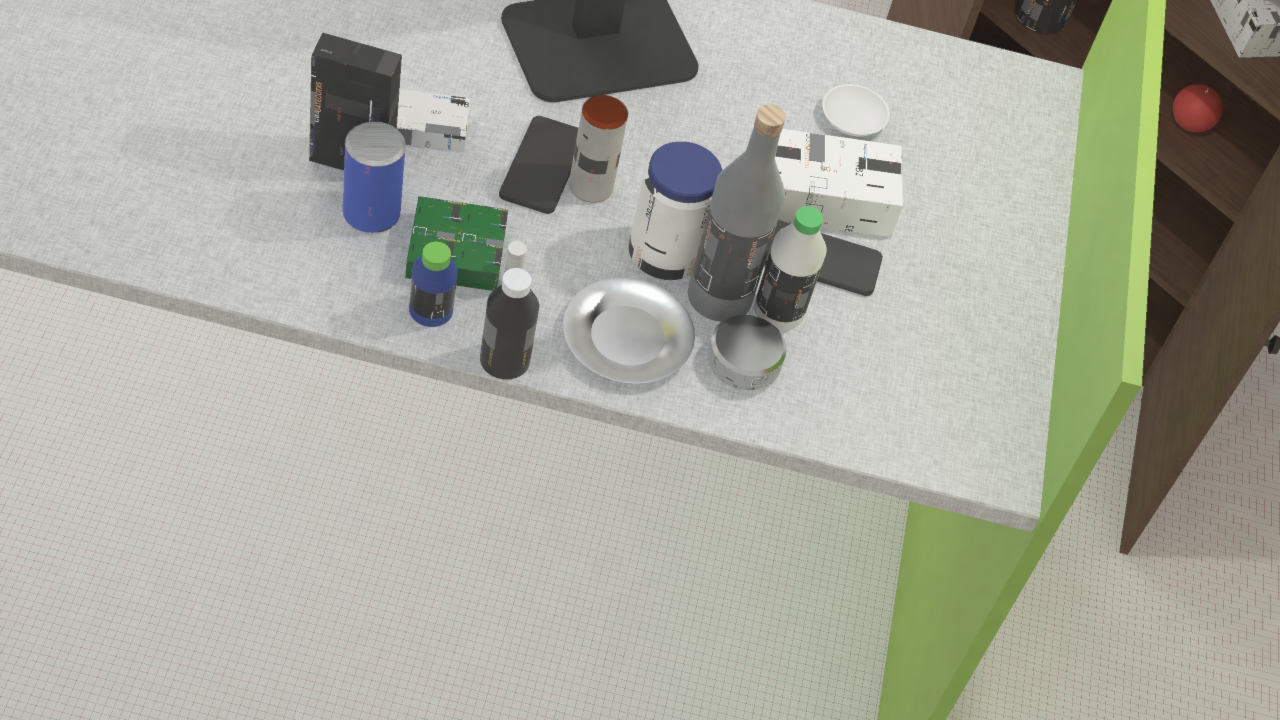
Nearer to camera: the surface at <1132, 698>, or the can near <746, 352>? Answer in JSON. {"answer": "can near <746, 352>"}
Compute the depth of the surface at <1166, 612> in camera coordinates. Give it in metres. Answer in JSON. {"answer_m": 3.15}
How long would a straight line from the jar near <673, 209> to the can near <746, 352> be in metres? Answer in JSON. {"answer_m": 0.18}
How far is the bottle near <792, 271> to the surface at <1132, 698> in metres? Answer in JSON. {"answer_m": 1.20}
Along the viewing direction, how far away is the bottle near <792, 271> in metres? Answer in JSON. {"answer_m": 2.20}
